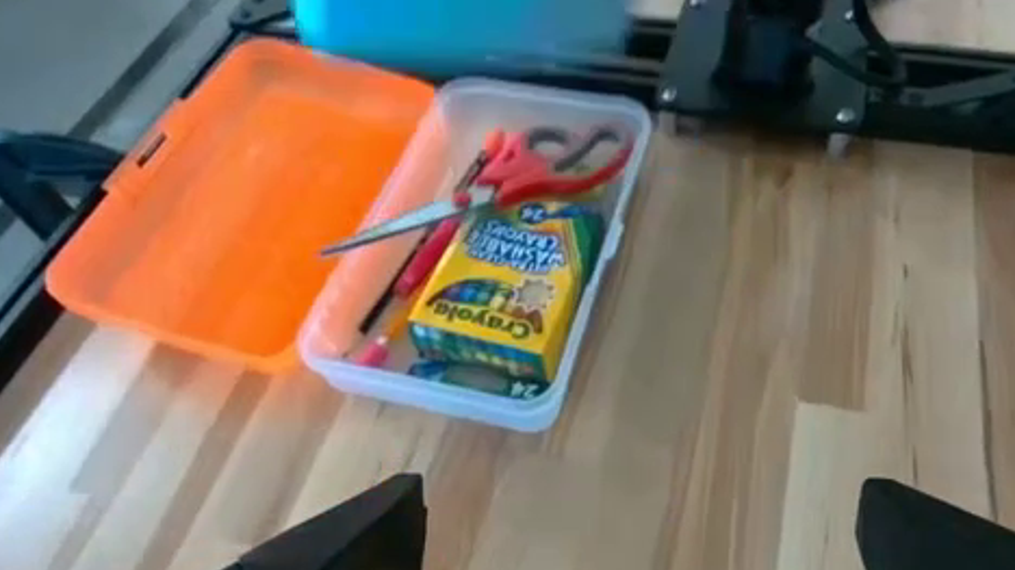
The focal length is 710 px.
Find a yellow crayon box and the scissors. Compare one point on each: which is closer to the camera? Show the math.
Yellow crayon box: pixel (499, 295), depth ≈ 35.8 cm
Scissors: pixel (554, 163), depth ≈ 41.9 cm
Compare the depths: 35.8 < 41.9
Closer: yellow crayon box
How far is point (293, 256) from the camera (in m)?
0.41
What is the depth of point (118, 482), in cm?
34.6
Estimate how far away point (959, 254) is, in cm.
39.9
